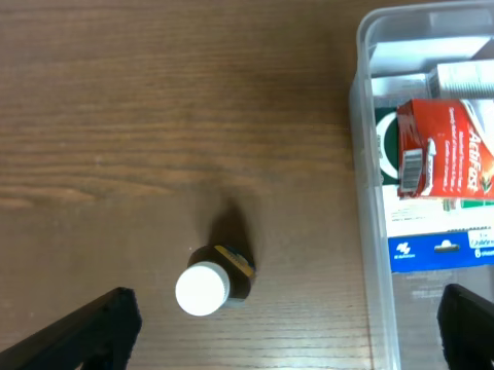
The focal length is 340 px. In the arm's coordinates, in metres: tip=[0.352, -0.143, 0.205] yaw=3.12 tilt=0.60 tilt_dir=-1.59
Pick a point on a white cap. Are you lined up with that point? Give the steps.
White cap: pixel (209, 286)
Where the gripper would land if lowered straight down: (278, 255)
Error right in the image ≈ -0.041 m
Error up in the image ≈ -0.012 m
Image right, in the arm's axes = (cos(yaw), sin(yaw)) = (cos(3.12), sin(3.12)) = (-1.000, 0.022)
Image up, in the arm's axes = (-sin(yaw), cos(yaw)) = (-0.022, -1.000)
Move = error right · image right + error up · image up = -0.041 · (-1.000, 0.022) + (-0.012) · (-0.022, -1.000) = (0.041, 0.011) m
New position = tip + move = (0.352, -0.143) + (0.041, 0.011) = (0.393, -0.132) m
Length of the move = √(0.041² + 0.011²) = 0.042 m
Lined up (within 0.02 m)? 0.042 ≥ 0.02, so no
